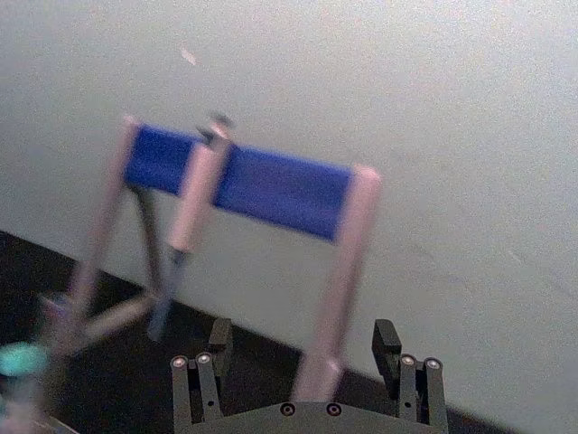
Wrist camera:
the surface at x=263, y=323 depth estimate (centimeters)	52.1
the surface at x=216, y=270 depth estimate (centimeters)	53.2
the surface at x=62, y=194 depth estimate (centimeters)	62.0
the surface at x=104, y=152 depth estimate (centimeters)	57.0
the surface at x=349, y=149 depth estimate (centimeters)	43.3
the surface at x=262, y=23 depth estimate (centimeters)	44.3
